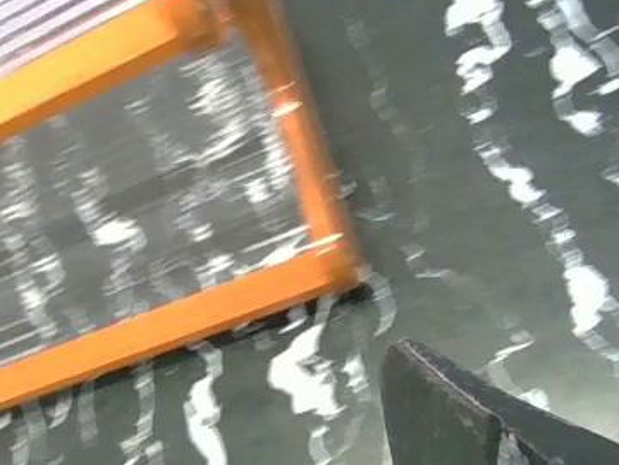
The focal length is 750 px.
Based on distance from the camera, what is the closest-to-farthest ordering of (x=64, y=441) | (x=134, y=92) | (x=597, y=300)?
(x=597, y=300) → (x=64, y=441) → (x=134, y=92)

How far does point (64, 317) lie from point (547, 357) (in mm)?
245

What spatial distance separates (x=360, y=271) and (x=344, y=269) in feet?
0.090

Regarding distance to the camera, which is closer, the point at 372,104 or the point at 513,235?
the point at 513,235

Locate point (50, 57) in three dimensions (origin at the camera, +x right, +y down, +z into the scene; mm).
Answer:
(-91, -61, 253)

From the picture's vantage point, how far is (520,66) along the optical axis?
0.372 m

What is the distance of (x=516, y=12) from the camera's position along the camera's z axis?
1.256 ft

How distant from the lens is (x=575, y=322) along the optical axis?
0.320 meters

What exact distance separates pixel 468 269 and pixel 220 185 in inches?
5.36

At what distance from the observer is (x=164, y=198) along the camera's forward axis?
1.332ft

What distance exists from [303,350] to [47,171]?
0.203m

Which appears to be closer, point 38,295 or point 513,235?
point 513,235

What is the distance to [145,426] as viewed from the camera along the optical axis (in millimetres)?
359

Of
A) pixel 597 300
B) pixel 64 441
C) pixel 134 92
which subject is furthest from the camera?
pixel 134 92

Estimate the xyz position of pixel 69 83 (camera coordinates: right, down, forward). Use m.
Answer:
(-0.083, -0.051, 0.250)

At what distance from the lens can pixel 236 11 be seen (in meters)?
0.343

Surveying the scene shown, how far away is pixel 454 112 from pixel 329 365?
13.5 centimetres

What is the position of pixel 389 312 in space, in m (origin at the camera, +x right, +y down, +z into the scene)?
(0.035, 0.037, 0.345)

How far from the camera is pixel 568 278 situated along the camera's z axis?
0.328 m

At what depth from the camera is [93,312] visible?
393 millimetres

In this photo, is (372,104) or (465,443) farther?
(372,104)

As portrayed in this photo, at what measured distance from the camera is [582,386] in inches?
12.21

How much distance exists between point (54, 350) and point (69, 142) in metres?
0.141
